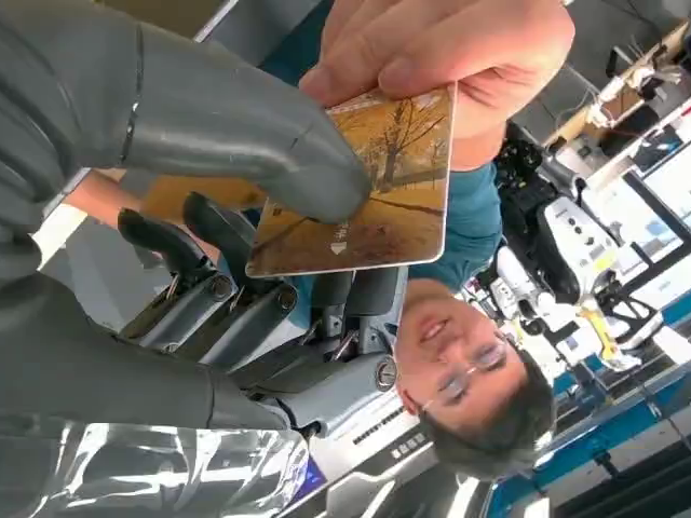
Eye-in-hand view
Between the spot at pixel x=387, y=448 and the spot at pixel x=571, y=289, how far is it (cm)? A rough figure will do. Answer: Approx. 431 cm.
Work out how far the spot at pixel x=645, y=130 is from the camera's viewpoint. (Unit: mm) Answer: Approx. 2181 mm.
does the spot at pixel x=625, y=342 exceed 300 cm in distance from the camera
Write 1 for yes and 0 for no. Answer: 0
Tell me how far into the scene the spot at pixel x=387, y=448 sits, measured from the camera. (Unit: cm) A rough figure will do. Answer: Approx. 539 cm.
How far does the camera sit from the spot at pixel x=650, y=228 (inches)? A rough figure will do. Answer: Approx. 163 in.
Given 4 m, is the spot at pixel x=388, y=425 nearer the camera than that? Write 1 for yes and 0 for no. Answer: 0
